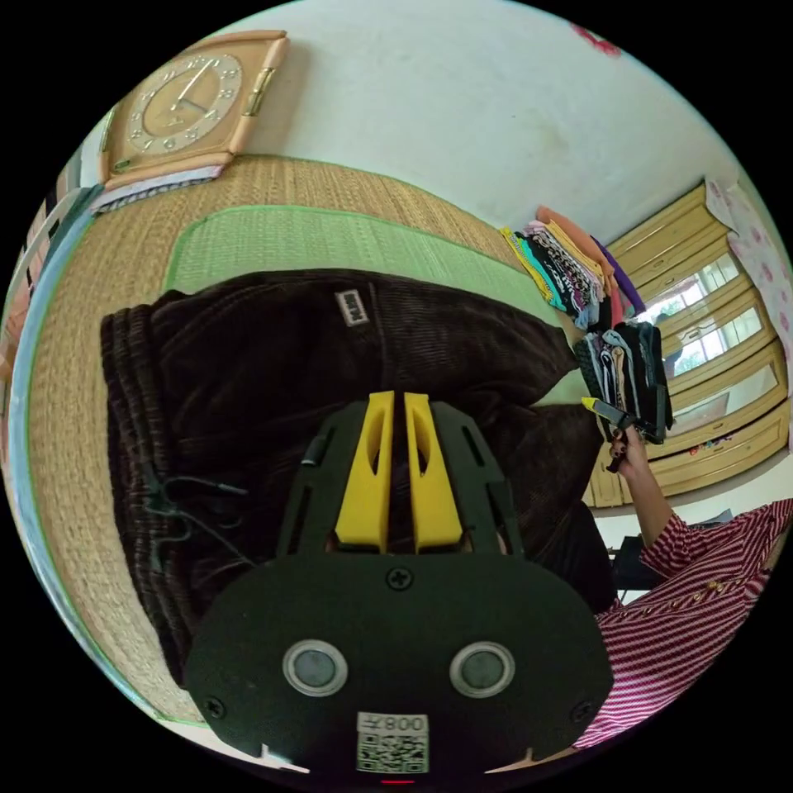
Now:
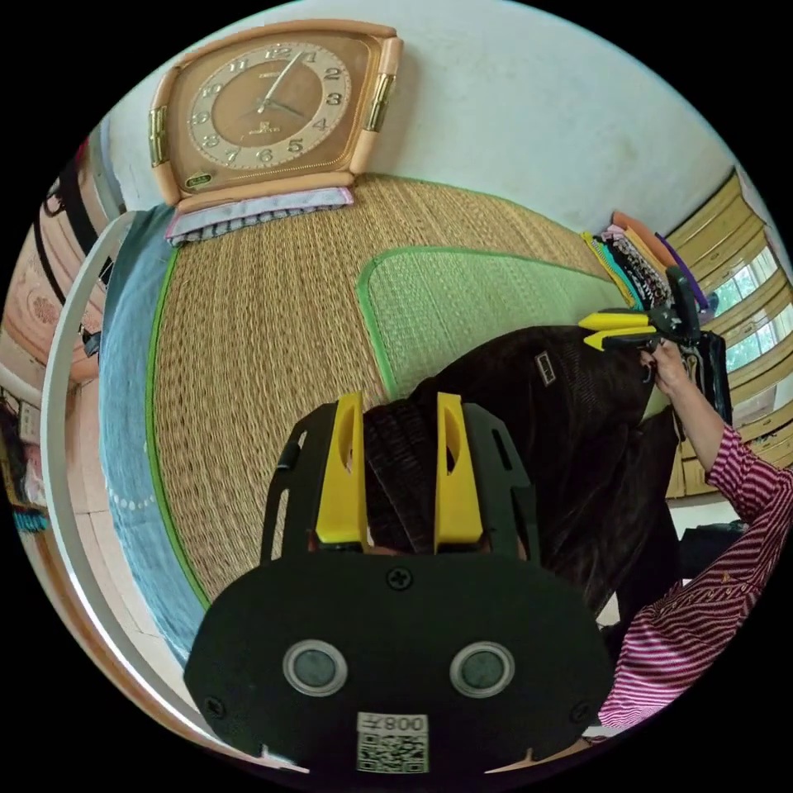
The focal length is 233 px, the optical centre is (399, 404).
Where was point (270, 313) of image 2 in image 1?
[117, 260]
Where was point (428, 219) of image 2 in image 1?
[286, 186]
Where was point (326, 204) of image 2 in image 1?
[198, 178]
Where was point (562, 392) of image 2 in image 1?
[370, 332]
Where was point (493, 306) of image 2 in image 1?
[311, 252]
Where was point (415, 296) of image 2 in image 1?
[225, 242]
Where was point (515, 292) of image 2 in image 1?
[351, 243]
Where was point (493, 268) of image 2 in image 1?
[334, 224]
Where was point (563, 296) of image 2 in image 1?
[431, 260]
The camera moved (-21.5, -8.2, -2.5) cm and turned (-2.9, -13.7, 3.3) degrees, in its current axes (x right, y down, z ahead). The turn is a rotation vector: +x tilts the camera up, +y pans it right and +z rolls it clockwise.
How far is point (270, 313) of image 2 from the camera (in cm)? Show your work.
Same point in image 1: (117, 260)
Lens distortion: too large to triangulate
Estimated depth ≈ 22.3 cm
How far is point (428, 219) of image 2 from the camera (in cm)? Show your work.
Same point in image 1: (286, 186)
Lens distortion: too large to triangulate
Estimated depth ≈ 33.7 cm
